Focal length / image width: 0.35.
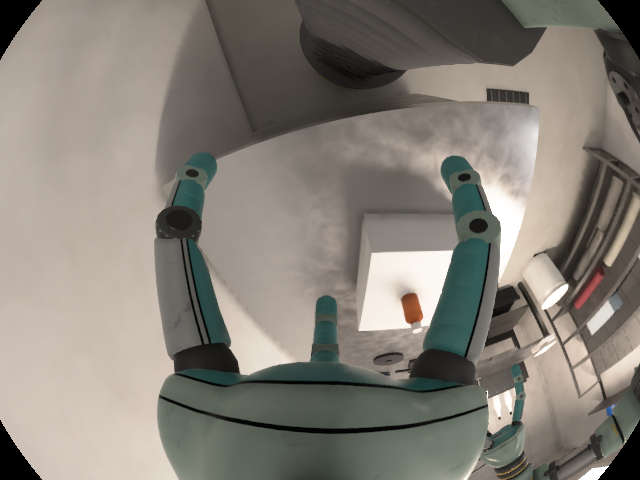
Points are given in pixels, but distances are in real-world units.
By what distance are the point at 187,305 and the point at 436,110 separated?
49.6cm

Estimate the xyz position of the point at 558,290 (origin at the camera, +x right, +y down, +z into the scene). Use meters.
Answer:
(2.598, 0.550, 1.346)

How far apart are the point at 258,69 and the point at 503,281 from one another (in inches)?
126.85

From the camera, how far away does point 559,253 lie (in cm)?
173.7

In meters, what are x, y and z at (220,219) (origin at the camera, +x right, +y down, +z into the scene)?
(-0.266, -0.055, 0.549)

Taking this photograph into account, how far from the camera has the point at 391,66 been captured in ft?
1.144

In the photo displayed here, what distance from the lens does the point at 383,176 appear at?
0.460m

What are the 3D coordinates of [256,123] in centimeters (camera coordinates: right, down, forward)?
(-39.0, -71.6, 119.2)

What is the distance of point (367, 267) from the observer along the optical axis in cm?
46.3

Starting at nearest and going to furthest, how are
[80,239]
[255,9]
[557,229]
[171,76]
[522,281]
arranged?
[80,239]
[171,76]
[255,9]
[557,229]
[522,281]

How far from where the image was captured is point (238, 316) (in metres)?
0.800

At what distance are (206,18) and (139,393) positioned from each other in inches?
65.74

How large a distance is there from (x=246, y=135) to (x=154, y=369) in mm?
1200

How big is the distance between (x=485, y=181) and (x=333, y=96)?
0.993 metres

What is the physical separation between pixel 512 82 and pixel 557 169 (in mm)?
1025

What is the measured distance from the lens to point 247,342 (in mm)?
809

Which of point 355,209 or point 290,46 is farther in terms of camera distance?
point 290,46

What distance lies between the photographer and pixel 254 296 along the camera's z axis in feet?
2.488

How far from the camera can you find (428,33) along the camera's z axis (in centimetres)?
14.1

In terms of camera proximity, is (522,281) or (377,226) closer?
(377,226)

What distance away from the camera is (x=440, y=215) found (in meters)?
0.504

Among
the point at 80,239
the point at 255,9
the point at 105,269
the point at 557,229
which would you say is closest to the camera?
the point at 80,239

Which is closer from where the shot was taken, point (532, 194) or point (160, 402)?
point (160, 402)
